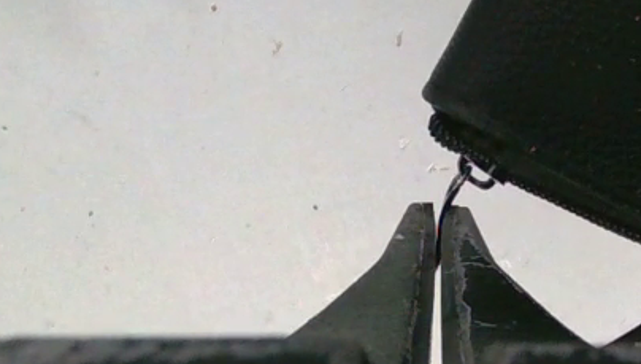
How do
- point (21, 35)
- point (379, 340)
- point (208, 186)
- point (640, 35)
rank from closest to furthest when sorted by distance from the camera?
point (379, 340), point (640, 35), point (21, 35), point (208, 186)

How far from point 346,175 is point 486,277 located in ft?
0.386

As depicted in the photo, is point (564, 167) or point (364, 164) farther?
point (364, 164)

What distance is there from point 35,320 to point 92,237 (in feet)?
0.093

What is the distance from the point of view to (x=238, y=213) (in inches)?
8.27

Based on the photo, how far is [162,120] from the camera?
7.62 inches

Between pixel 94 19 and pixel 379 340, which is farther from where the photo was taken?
pixel 94 19

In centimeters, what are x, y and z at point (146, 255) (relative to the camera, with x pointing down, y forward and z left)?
(2.0, 20.8, 4.8)

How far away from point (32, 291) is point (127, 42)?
0.074 meters

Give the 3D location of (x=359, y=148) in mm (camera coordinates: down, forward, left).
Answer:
(-10, 211, -12)

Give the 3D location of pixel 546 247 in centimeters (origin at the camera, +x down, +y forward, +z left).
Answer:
(2.4, 24.5, -8.4)

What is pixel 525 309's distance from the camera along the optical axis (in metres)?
0.085

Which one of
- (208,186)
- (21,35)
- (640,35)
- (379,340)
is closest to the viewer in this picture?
(379,340)

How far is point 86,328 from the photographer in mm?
212

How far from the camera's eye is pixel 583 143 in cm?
12.4

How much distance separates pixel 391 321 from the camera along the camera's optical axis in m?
0.085

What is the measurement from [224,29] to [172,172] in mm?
43

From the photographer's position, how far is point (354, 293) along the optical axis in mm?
97

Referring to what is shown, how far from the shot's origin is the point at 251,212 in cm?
21.1

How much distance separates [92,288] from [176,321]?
0.086ft

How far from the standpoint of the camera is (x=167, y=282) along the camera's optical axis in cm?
21.3

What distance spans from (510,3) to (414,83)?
0.268 feet

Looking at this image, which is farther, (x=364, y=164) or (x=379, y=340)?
(x=364, y=164)
